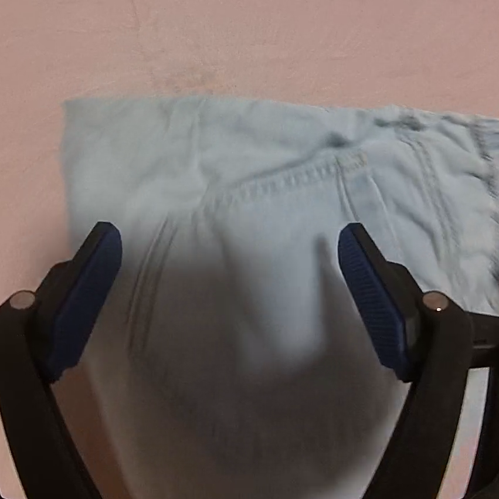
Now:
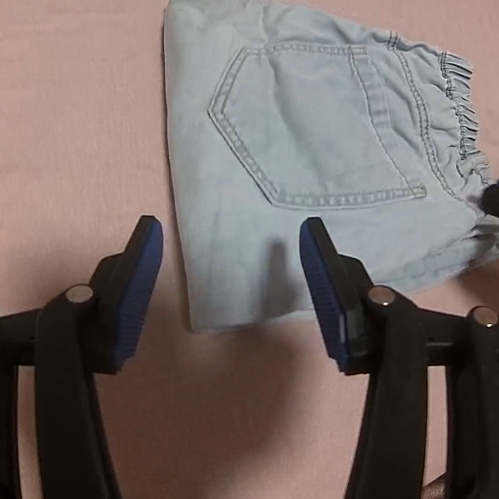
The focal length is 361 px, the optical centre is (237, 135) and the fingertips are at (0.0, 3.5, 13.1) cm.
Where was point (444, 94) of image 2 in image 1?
[484, 187]
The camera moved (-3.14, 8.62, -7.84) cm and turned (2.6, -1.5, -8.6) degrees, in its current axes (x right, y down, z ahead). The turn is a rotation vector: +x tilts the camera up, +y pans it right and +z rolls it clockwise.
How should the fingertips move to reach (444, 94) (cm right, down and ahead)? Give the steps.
Match in image 1: (484, 187)
Lens distortion: too large to triangulate
Depth by eye ≈ 22.1 cm
Right of the camera ≈ 14.4 cm
Down from the camera ≈ -2.8 cm
From the fingertips = (right, down, depth) − fingertips = (14.4, -2.8, 22.1) − (0.0, 3.5, 13.1) = (14.4, -6.3, 9.0) cm
Would closing now pinch that exact spot? no
